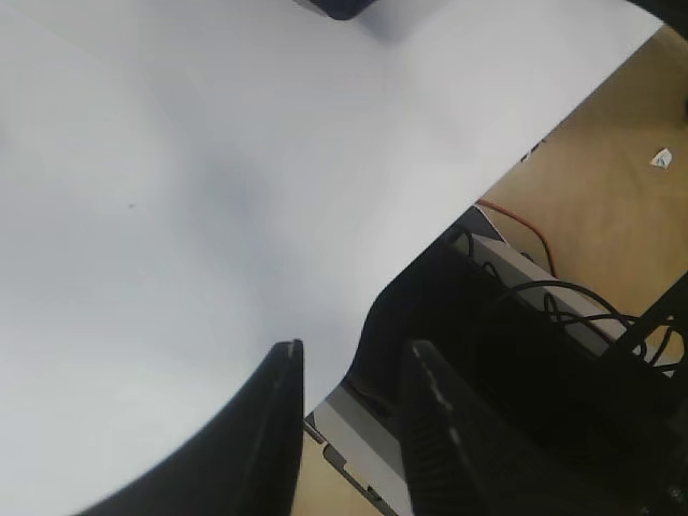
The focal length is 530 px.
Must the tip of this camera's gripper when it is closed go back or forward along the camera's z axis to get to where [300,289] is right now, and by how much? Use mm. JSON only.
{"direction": "forward", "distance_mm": 199}

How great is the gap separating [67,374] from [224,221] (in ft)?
0.389

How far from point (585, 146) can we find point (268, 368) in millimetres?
1362

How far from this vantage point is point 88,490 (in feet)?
0.995

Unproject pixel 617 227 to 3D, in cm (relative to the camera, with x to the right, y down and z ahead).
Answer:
(69.6, -3.3, 135.7)

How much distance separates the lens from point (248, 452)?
0.244 ft

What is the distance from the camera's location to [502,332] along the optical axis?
2.292 feet

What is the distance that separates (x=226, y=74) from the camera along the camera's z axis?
0.293 metres

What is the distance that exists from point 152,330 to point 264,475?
0.817ft

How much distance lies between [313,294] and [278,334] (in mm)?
32

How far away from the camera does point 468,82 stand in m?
0.330

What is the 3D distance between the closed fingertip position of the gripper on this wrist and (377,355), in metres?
0.676

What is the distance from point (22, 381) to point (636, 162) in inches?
55.94

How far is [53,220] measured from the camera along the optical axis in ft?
0.920

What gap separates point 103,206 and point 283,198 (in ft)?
0.317

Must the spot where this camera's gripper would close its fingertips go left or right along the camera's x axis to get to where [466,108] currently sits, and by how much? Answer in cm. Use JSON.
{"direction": "right", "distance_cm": 7.4}

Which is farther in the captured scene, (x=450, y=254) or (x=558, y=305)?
(x=450, y=254)

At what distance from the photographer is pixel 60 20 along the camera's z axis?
269mm

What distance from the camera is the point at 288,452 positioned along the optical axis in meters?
0.097

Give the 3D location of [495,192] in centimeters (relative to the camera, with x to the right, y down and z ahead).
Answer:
(35.6, -11.2, 125.1)

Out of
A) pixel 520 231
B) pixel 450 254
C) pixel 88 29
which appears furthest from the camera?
pixel 520 231

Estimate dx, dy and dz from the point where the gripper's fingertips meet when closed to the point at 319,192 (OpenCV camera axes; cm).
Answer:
(-1.7, -6.0, 19.4)

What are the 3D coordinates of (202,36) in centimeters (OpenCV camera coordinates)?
(-7.6, -11.0, 28.7)

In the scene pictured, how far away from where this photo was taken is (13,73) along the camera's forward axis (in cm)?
26.7

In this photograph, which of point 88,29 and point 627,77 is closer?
point 88,29

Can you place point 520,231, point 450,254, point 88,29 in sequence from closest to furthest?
point 88,29, point 450,254, point 520,231
